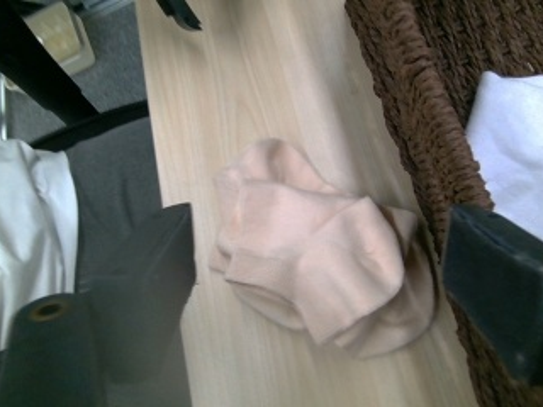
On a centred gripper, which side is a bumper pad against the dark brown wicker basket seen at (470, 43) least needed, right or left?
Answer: left
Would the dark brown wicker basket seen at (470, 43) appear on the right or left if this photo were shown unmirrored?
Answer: right
